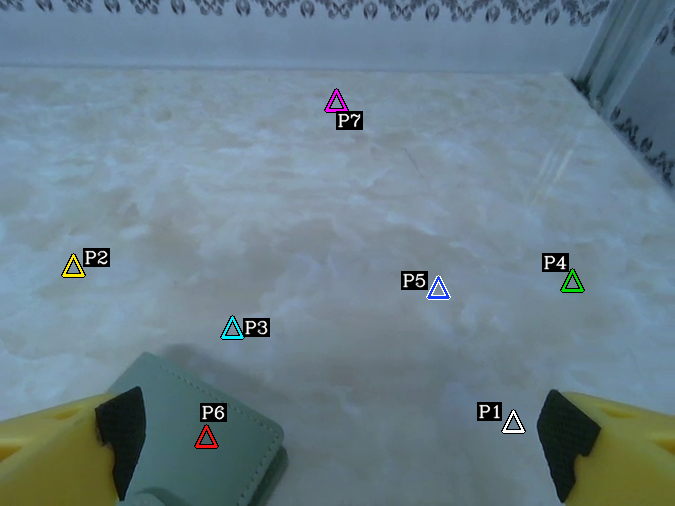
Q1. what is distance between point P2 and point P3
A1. about 101 millimetres

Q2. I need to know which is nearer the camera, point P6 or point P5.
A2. point P6

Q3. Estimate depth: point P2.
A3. about 228 millimetres

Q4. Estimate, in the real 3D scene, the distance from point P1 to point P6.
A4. about 130 millimetres

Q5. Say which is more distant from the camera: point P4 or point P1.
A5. point P4

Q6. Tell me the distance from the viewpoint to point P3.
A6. about 207 millimetres

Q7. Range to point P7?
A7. about 358 millimetres

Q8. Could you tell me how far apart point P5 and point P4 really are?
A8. about 79 millimetres

